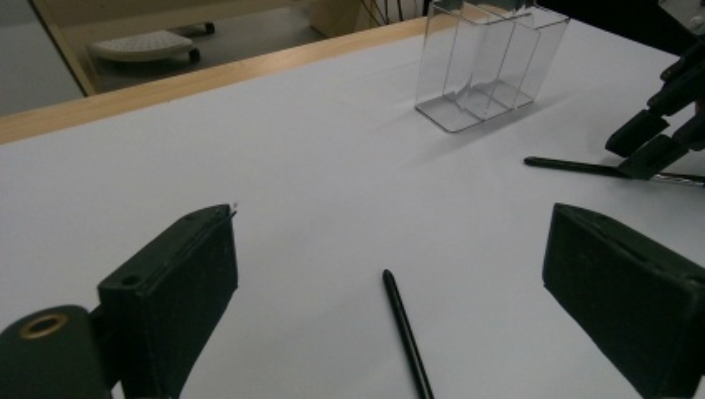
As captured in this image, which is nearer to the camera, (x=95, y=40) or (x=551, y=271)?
(x=551, y=271)

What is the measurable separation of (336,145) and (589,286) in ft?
0.865

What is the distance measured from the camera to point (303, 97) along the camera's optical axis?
0.382m

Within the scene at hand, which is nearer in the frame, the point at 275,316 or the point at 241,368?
the point at 241,368

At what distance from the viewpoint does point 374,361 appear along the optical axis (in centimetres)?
19.4

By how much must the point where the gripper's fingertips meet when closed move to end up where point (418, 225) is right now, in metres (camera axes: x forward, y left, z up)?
(0.148, -0.037, -0.011)

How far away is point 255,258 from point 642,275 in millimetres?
211

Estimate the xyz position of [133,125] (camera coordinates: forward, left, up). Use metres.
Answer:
(0.340, 0.208, 0.070)

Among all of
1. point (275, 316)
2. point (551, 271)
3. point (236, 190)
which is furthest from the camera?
point (236, 190)

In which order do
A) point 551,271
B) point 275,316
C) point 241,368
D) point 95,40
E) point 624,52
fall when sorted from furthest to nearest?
1. point 95,40
2. point 624,52
3. point 275,316
4. point 241,368
5. point 551,271

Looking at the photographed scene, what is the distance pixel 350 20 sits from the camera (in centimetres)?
173.4

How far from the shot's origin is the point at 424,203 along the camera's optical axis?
277 mm

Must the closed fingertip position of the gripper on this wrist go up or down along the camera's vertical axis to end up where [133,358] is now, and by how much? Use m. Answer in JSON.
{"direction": "down", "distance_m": 0.020}

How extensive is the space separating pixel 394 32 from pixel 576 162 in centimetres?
35.9

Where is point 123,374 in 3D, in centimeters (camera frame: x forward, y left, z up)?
(6.3, 4.0, -3.1)

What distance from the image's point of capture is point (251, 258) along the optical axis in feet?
0.783

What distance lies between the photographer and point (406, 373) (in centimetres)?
18.9

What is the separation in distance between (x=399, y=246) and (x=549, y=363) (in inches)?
4.24

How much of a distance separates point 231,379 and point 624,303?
0.179 metres

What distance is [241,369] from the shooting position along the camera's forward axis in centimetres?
18.9

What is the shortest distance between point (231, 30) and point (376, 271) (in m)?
2.105

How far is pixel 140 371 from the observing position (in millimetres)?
62

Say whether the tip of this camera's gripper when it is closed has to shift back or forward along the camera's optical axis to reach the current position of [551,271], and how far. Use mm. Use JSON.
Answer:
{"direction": "back", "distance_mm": 19}

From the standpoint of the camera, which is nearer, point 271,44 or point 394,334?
point 394,334

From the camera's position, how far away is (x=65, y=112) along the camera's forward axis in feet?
1.271

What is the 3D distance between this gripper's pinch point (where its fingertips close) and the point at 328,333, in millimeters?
116

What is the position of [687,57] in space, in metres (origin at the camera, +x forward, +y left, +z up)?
(0.272, -0.253, 0.107)
